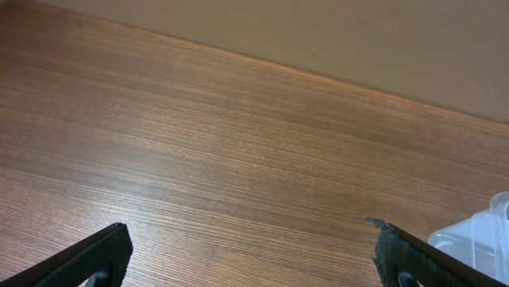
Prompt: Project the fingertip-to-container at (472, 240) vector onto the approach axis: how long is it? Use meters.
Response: 0.129 m

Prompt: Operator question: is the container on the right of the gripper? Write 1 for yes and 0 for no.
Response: 1

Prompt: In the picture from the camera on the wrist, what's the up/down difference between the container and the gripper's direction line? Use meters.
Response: down by 0.139 m

